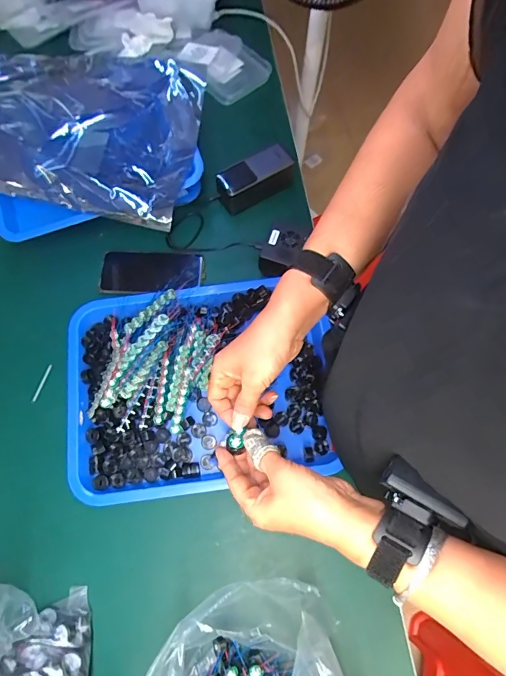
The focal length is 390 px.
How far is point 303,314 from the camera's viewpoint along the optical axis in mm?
375

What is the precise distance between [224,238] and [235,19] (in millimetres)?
476

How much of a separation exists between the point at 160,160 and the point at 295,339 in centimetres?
42.8

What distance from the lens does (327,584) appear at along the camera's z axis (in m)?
0.490

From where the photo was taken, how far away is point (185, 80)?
0.642 m

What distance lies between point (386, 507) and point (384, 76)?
6.314ft

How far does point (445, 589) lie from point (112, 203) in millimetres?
613

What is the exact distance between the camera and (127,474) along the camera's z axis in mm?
514

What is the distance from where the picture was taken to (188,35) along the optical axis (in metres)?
0.824

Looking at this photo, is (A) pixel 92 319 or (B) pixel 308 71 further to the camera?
(B) pixel 308 71

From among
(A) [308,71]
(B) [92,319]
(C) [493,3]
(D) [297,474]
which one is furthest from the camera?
(A) [308,71]

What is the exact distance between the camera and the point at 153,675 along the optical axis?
0.326 metres

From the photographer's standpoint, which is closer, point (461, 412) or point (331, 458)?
point (461, 412)

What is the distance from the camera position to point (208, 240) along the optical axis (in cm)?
67.4

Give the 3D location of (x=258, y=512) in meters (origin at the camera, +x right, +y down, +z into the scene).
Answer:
(0.005, 0.153, 0.322)

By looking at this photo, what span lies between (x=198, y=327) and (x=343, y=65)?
4.783 feet

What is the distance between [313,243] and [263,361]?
119mm

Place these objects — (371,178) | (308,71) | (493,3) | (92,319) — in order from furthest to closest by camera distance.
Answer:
(308,71)
(92,319)
(371,178)
(493,3)

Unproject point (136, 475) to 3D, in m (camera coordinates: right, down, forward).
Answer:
(-0.158, 0.191, 0.513)

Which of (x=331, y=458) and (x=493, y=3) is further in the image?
(x=331, y=458)

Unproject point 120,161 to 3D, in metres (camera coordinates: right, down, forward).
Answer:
(-0.207, -0.269, 0.649)

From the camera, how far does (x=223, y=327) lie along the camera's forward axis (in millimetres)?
586

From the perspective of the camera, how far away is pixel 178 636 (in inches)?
13.63
